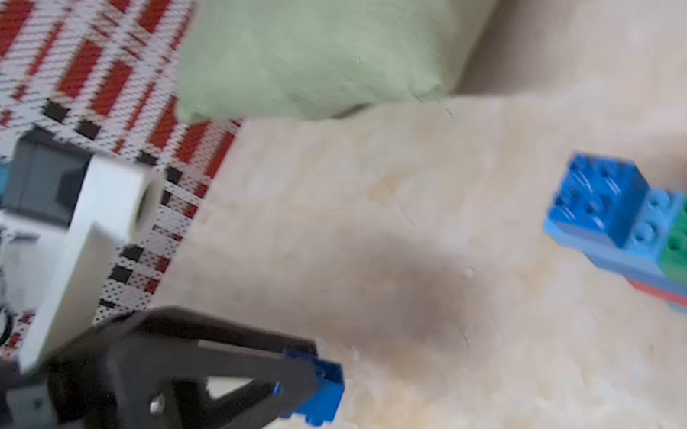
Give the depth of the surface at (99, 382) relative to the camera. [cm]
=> The estimated depth of the surface at (99, 382) from the camera is 24.3cm.
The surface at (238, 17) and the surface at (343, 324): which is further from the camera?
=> Between the surface at (238, 17) and the surface at (343, 324), the greater distance from the camera belongs to the surface at (238, 17).
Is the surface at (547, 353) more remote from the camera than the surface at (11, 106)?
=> nope
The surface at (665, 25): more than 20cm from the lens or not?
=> yep
